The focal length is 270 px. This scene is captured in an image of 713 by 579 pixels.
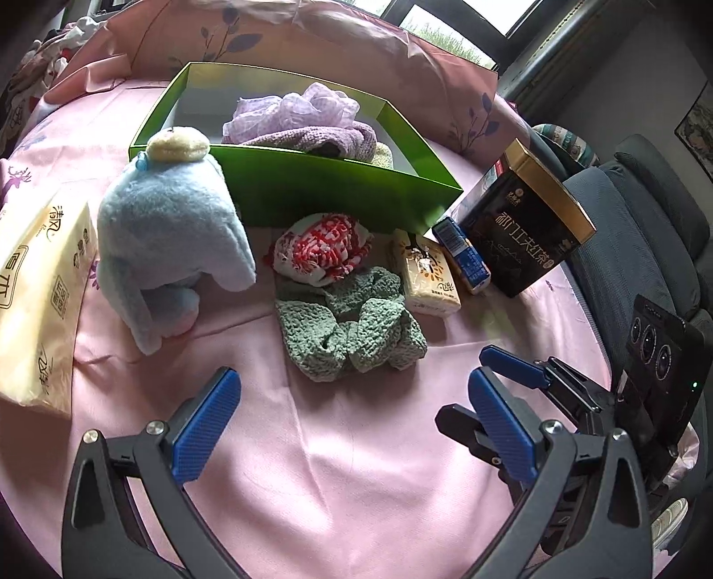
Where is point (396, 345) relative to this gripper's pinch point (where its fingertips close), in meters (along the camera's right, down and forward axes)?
(0.024, -0.002, 0.031)

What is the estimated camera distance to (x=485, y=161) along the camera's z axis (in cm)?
60.0

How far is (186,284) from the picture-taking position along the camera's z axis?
0.13 m

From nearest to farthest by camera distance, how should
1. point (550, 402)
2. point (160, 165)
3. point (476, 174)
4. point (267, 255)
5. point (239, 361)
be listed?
point (160, 165)
point (239, 361)
point (267, 255)
point (550, 402)
point (476, 174)

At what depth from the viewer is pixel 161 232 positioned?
0.08m

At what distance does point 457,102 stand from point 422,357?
1.972 feet

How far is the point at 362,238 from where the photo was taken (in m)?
0.19

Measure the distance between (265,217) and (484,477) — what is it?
259 mm

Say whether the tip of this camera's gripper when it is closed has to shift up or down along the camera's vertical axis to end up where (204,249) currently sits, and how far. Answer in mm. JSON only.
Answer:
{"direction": "up", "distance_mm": 51}

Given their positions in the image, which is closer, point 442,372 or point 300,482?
point 300,482

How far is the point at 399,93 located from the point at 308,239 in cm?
48.6

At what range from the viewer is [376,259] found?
234mm

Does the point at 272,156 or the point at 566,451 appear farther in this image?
the point at 272,156

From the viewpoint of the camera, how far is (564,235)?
228mm

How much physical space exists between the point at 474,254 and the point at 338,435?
189 mm

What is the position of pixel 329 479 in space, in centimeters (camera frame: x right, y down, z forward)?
(-1.5, 10.1, 12.1)

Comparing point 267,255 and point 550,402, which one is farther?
point 550,402

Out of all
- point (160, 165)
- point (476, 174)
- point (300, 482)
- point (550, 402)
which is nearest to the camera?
point (160, 165)

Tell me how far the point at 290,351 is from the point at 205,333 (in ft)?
0.17

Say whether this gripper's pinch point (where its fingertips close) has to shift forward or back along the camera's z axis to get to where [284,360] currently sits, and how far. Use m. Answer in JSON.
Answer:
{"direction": "forward", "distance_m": 0.022}

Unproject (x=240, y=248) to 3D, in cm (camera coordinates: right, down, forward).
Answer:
(-5.1, -1.8, 10.9)

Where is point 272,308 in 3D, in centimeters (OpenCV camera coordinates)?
(-5.4, 1.1, 16.7)

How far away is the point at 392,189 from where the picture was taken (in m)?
0.20

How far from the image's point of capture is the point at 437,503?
13.3cm

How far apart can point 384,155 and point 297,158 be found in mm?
139

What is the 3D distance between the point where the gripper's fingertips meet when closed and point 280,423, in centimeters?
5.5

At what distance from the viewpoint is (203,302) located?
0.487ft
